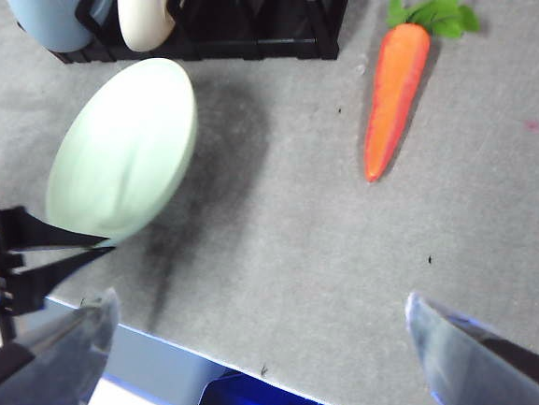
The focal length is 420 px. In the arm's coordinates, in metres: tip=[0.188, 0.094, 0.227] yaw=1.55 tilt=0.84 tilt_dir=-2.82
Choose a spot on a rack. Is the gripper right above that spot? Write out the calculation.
Rack: pixel (239, 28)
Spot straight below the gripper: (364, 363)
Gap right in the image ≈ -0.100 m
Gap up in the image ≈ 0.348 m
Image right, in the arm's axes = (cos(yaw), sin(yaw)) = (cos(1.55), sin(1.55)) = (0.021, 1.000)
Image up, in the arm's axes = (-sin(yaw), cos(yaw)) = (-1.000, 0.021)
Move = gap right · image right + gap up · image up = -0.100 · (0.021, 1.000) + 0.348 · (-1.000, 0.021) = (-0.350, -0.093) m
Goal = tip + move = (0.188, 0.094) + (-0.350, -0.093) = (-0.162, 0.001) m
Length of the move = √((-0.350)² + (-0.093)²) = 0.362 m
Lined up (within 0.02 m)? 0.362 ≥ 0.02, so no
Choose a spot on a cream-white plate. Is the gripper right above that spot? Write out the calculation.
Cream-white plate: pixel (143, 19)
Spot straight below the gripper: (364, 363)
Gap right in the image ≈ -0.166 m
Gap up in the image ≈ 0.307 m
Image right, in the arm's axes = (cos(yaw), sin(yaw)) = (cos(1.55), sin(1.55)) = (0.021, 1.000)
Image up, in the arm's axes = (-sin(yaw), cos(yaw)) = (-1.000, 0.021)
Move = gap right · image right + gap up · image up = -0.166 · (0.021, 1.000) + 0.307 · (-1.000, 0.021) = (-0.310, -0.160) m
Goal = tip + move = (0.188, 0.094) + (-0.310, -0.160) = (-0.122, -0.066) m
Length of the move = √((-0.310)² + (-0.160)²) = 0.349 m
Lined up (within 0.02 m)? 0.349 ≥ 0.02, so no
